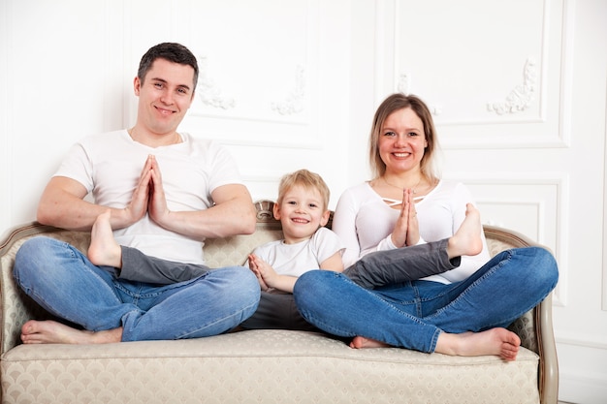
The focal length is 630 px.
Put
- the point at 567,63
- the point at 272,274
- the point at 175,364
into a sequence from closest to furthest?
1. the point at 175,364
2. the point at 272,274
3. the point at 567,63

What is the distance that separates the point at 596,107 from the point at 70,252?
6.95 ft

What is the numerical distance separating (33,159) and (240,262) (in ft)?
2.94

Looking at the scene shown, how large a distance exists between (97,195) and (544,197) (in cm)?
185

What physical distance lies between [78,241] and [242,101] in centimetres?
107

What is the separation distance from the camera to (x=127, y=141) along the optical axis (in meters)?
2.29

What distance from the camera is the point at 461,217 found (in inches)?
87.9

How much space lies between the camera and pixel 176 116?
2281 millimetres

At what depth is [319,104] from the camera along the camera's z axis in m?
3.20

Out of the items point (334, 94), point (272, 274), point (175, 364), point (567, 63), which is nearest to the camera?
point (175, 364)

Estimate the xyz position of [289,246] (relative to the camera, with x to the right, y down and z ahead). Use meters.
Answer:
(-0.05, 0.16, 2.34)

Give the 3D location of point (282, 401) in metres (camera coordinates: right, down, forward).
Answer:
(-0.06, 0.55, 1.75)

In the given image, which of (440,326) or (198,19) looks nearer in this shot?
(440,326)

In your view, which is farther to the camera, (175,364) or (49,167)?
(49,167)

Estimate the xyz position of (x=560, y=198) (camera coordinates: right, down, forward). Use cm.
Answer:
(109, -2, 269)

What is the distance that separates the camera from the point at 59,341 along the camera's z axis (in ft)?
5.91

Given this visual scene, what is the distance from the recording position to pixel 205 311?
1829 mm

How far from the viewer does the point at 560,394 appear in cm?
267

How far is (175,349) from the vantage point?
1.73 m

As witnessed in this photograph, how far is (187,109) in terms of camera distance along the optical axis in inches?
101

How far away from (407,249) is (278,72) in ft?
4.64

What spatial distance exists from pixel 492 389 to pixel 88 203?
139cm

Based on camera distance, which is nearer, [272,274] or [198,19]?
[272,274]
